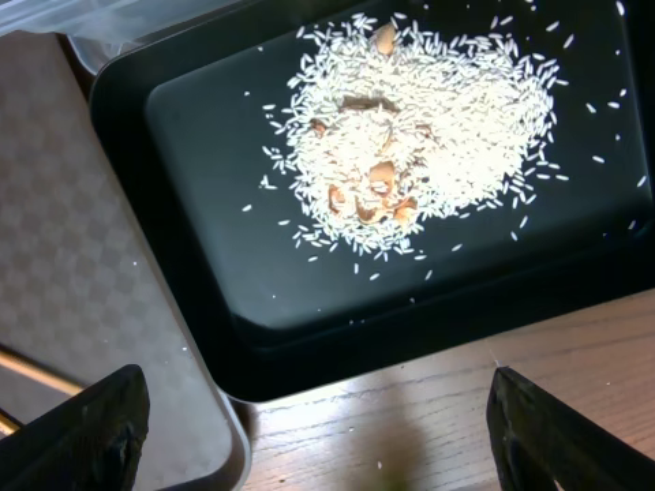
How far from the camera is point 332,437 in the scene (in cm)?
30.0

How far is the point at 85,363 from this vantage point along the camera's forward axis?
281 mm

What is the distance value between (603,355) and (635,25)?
190 mm

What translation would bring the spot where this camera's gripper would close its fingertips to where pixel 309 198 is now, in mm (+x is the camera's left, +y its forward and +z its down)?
(7, 155, -61)

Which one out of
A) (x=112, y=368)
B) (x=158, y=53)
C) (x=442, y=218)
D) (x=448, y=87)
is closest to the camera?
(x=158, y=53)

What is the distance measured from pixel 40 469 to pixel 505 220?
24.3 centimetres

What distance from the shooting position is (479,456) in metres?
0.305

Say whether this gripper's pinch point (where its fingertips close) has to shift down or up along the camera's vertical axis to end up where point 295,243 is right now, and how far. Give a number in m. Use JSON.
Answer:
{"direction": "up", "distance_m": 0.036}

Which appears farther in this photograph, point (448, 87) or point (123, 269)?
point (123, 269)

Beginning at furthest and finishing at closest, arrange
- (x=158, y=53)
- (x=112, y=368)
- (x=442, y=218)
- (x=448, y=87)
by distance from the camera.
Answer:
1. (x=112, y=368)
2. (x=442, y=218)
3. (x=448, y=87)
4. (x=158, y=53)

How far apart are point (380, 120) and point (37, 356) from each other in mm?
260

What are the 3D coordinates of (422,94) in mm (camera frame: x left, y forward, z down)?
(-49, 231, -78)

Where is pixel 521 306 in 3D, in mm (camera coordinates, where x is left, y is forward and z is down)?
(-105, 242, 33)

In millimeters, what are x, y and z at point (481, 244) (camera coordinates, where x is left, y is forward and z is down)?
(-88, 259, 0)

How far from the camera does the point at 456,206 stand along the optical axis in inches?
9.90

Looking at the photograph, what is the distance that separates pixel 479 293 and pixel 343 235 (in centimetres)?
8.8

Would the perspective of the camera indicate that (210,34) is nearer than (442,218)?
Yes

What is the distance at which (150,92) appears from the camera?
0.767 feet

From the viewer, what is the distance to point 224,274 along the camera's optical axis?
26.4 cm

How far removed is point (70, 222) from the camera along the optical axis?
0.836 ft

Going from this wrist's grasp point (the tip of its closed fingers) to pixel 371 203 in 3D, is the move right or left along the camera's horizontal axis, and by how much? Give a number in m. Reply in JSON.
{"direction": "right", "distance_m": 0.028}

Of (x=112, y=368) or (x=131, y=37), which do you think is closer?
(x=131, y=37)

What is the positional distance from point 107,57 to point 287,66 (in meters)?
0.093

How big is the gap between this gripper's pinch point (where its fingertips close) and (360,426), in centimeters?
22.2

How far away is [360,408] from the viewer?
11.58 inches

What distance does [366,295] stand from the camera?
0.879ft

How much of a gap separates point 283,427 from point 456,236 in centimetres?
17.0
